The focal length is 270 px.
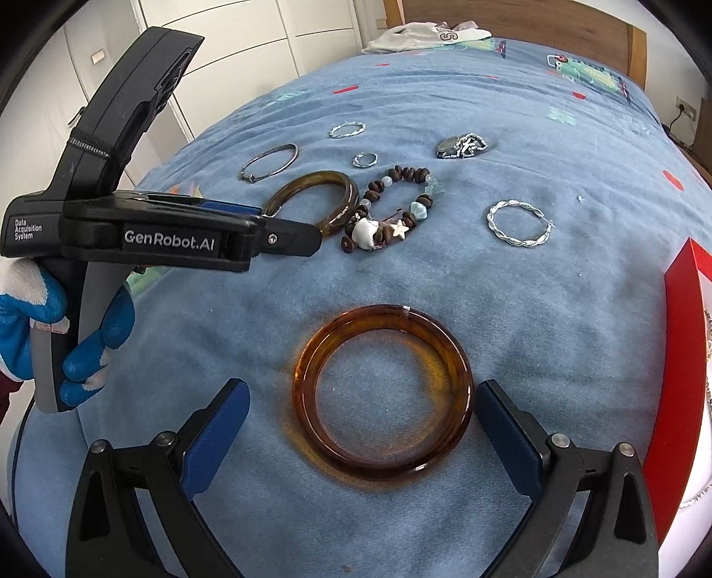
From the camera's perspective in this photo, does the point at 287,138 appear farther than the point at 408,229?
Yes

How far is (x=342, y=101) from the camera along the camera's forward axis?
0.32 metres

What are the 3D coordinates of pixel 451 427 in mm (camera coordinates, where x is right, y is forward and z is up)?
(33, 91, -47)

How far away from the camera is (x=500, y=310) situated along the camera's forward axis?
4.40 inches

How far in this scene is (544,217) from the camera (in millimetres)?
135

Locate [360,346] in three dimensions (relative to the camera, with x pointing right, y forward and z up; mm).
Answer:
(-1, 122, -19)

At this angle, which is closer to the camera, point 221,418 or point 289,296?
point 221,418

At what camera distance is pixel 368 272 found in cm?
14.1

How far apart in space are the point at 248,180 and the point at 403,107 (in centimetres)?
20.0

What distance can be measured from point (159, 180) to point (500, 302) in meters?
0.59

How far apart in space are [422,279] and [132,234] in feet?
0.41

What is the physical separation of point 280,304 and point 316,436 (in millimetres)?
74

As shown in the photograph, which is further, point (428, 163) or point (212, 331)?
point (428, 163)

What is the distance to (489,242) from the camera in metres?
0.13

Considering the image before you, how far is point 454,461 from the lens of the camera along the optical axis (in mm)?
86

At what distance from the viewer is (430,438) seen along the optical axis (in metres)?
0.09

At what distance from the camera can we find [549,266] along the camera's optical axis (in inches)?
4.61
